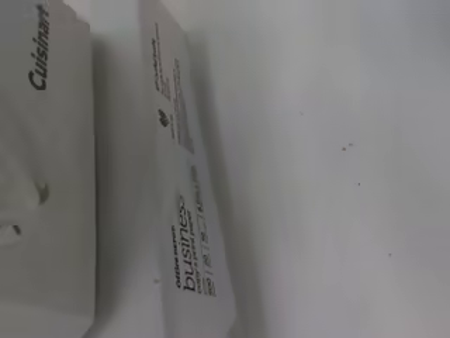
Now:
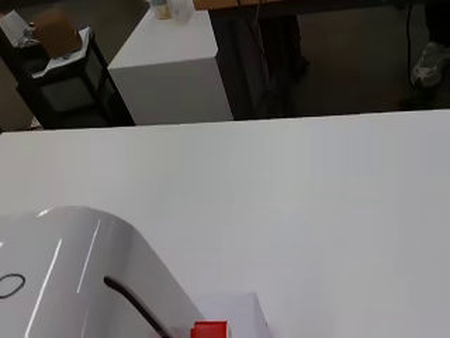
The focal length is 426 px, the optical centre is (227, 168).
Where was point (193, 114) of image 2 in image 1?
out of view
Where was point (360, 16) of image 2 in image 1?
out of view
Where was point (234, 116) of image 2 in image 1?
out of view
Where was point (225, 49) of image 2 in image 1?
out of view
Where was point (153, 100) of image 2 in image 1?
out of view
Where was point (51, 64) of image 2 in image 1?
out of view
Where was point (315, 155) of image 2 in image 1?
out of view
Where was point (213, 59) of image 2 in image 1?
out of view
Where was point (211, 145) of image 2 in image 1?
out of view
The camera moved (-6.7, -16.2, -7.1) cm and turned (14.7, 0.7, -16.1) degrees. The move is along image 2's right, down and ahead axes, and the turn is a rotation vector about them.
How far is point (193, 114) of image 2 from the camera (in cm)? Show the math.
In image 1: out of view, so can't triangulate
Estimated depth ~ 151.9 cm
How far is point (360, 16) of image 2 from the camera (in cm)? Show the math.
In image 1: out of view, so can't triangulate
Estimated depth ~ 221.1 cm
